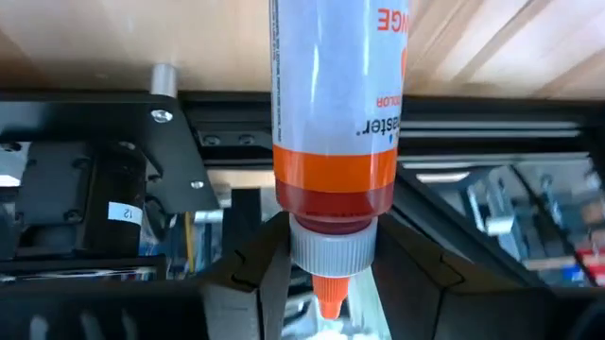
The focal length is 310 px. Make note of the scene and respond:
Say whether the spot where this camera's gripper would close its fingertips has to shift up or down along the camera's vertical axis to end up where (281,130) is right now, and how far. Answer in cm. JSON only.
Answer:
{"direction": "up", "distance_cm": 3.0}

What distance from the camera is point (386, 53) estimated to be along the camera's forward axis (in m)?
0.070

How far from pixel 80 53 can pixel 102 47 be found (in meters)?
0.012

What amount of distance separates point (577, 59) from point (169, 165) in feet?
0.860

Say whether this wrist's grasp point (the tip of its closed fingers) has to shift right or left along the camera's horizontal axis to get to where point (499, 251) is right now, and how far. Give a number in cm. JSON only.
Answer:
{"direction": "right", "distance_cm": 9.6}

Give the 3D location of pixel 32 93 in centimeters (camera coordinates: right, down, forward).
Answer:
(-12.3, -3.6, 13.7)

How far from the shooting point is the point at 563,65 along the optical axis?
0.601 ft

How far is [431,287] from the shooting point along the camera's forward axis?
6.3cm

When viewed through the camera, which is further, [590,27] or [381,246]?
[590,27]

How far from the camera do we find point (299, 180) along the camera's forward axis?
0.256ft

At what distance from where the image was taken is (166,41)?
5.47 inches

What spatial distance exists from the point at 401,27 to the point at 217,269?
6.9 centimetres

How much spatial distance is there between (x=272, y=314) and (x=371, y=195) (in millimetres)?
38

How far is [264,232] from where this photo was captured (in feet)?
0.281

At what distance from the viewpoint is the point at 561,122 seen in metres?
0.213

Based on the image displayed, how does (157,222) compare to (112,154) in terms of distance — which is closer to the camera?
(112,154)

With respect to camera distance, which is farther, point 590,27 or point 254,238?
point 590,27

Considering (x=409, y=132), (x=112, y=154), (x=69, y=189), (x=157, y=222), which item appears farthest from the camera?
(x=157, y=222)

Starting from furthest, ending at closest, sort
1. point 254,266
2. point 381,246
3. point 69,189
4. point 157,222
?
point 157,222 → point 69,189 → point 381,246 → point 254,266

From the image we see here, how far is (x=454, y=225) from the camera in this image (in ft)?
0.551

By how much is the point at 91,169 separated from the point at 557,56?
0.864 ft

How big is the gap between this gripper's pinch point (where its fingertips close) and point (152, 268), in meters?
0.107

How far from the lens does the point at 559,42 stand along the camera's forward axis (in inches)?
6.47

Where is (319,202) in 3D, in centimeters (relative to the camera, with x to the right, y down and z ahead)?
(0.4, 0.7, 7.7)

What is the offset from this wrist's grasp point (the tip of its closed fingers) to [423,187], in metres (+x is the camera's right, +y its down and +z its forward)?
(0.056, -0.011, 0.061)

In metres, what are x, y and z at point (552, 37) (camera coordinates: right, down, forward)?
(0.130, -0.071, 0.159)

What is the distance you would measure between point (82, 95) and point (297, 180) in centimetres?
12.3
